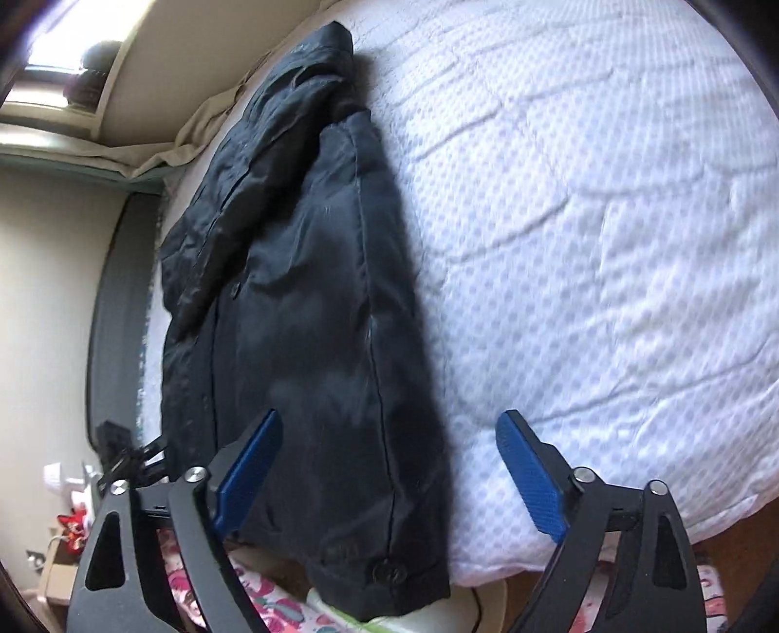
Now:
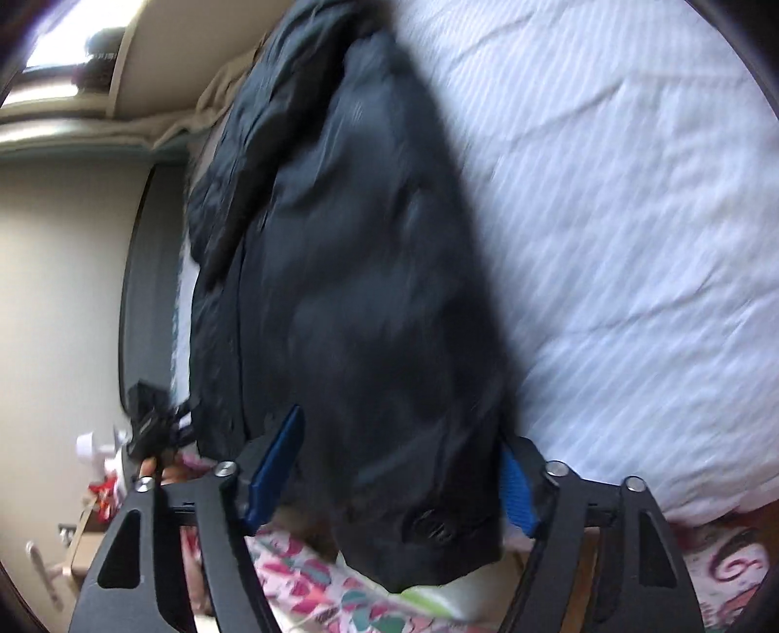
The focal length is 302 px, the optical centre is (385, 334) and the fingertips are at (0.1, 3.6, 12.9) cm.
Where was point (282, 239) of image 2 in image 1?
[257, 315]
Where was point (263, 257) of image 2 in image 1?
[238, 326]
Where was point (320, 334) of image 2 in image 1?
[292, 413]
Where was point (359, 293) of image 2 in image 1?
[326, 385]
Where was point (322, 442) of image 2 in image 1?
[296, 502]
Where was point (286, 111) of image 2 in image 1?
[262, 187]
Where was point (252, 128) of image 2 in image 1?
[231, 194]
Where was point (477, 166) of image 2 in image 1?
[429, 278]
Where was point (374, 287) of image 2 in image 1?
[339, 385]
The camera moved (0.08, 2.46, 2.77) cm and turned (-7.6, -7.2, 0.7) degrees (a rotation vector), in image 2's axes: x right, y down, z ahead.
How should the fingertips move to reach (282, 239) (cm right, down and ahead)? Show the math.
In image 1: (257, 315)
Lens distortion: too large to triangulate
Depth ≈ 17.7 cm
Right of the camera ≈ -6.5 cm
Down from the camera ≈ -6.0 cm
Offset = (right, down, depth) - fingertips = (-6.5, -6.0, 17.7) - (0.1, 3.6, 12.9) = (-6.6, -9.6, 4.8) cm
Between the fingers? no
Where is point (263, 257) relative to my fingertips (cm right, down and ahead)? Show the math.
In image 1: (238, 326)
Lens distortion: too large to triangulate
Depth ≈ 21.2 cm
Right of the camera ≈ -9.3 cm
Down from the camera ≈ -5.9 cm
Offset = (right, down, depth) - fingertips = (-9.3, -5.9, 21.2) - (0.1, 3.6, 12.9) = (-9.4, -9.5, 8.3) cm
Between the fingers? no
